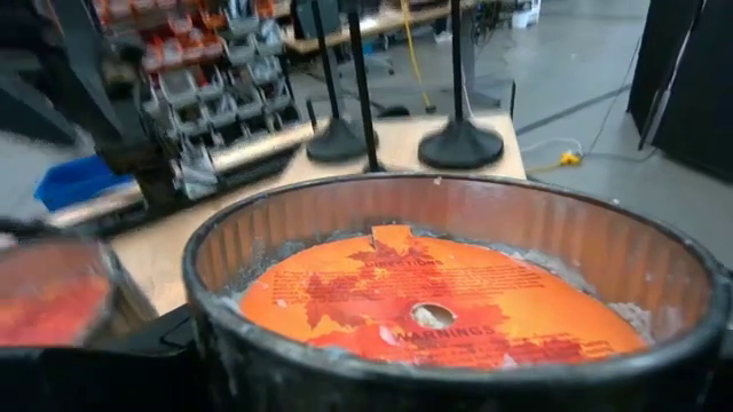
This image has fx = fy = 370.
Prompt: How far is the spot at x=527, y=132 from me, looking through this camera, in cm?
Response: Roughly 249.3 cm.

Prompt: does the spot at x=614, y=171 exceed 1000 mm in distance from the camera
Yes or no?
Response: Yes.

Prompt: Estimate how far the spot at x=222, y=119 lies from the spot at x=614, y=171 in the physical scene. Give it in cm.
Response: It comes to 215.6 cm.

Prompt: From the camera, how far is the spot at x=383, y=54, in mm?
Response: Looks like 4160 mm.

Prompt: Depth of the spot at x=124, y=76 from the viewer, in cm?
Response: That's 30.0 cm.

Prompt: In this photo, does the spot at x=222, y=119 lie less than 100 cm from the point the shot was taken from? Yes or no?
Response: No.

